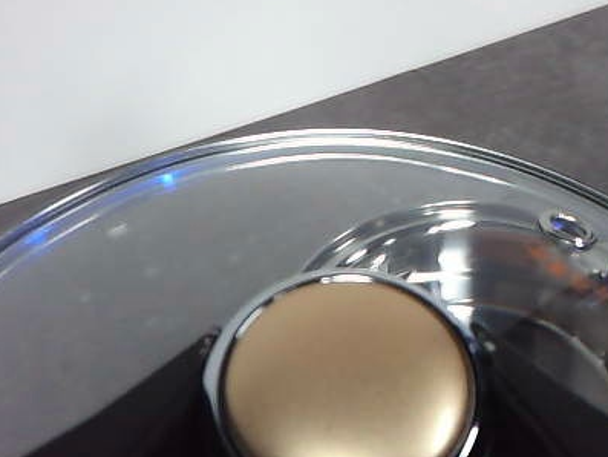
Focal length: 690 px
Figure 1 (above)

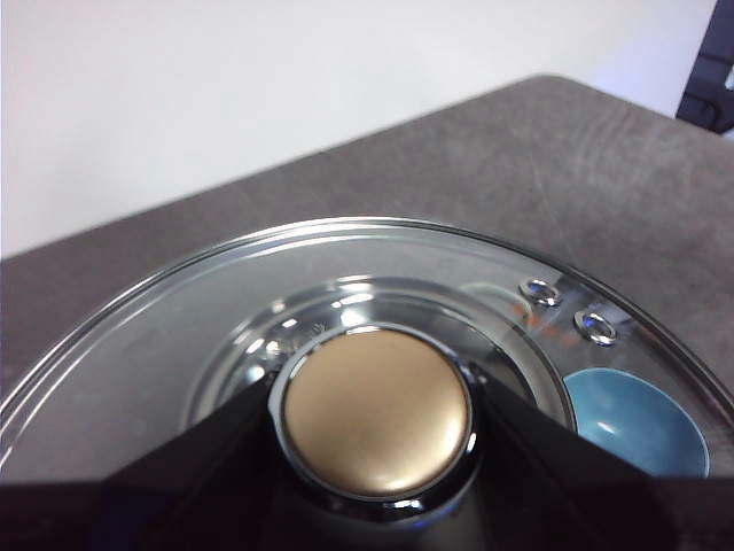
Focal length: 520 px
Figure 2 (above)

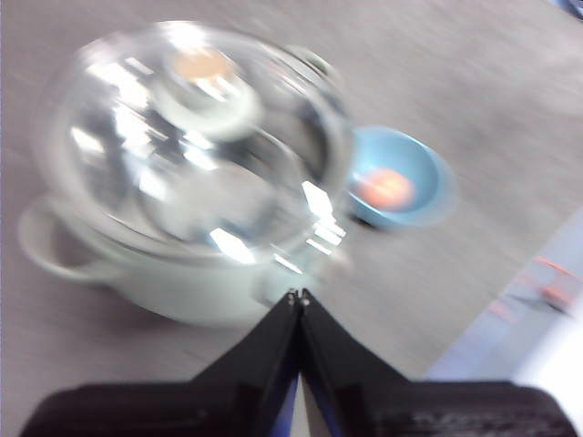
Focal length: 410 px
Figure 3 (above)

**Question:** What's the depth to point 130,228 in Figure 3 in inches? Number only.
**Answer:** 11.6

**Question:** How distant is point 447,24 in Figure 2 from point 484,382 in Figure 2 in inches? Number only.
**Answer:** 34.3

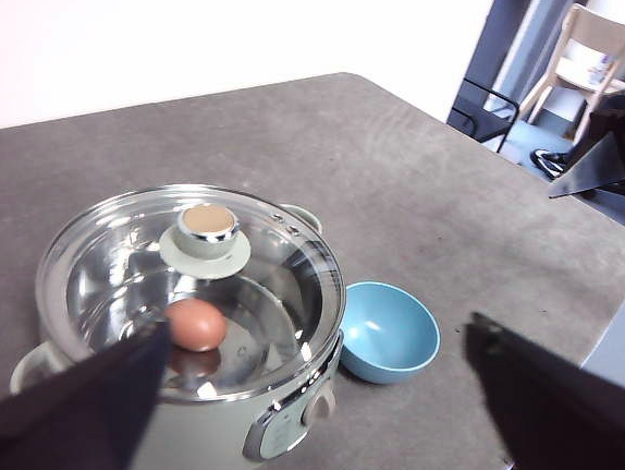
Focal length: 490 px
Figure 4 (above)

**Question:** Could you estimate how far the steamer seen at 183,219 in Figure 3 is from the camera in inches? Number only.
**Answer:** 14.7

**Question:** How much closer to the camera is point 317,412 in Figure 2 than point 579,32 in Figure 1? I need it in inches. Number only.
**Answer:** 33.3

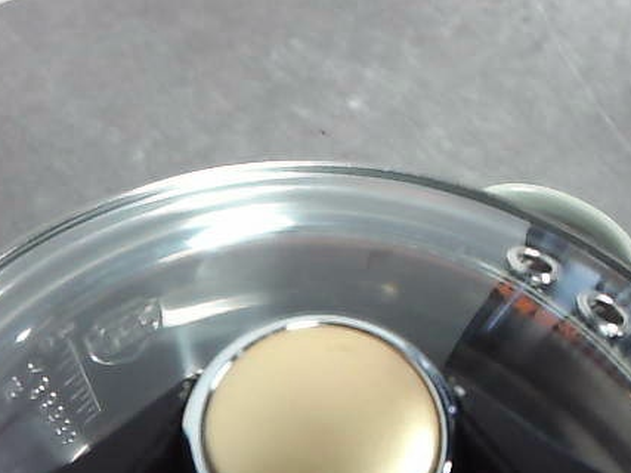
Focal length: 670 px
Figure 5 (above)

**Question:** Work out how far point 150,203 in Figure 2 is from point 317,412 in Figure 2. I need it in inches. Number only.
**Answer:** 28.7

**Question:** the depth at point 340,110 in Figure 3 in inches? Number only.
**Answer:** 15.0

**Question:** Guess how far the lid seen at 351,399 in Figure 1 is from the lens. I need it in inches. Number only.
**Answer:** 3.8

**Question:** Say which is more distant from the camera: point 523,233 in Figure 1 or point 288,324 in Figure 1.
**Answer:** point 523,233 in Figure 1

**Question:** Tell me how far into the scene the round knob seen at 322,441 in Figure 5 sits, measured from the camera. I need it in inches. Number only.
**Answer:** 3.9

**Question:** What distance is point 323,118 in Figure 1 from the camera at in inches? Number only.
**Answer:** 34.6

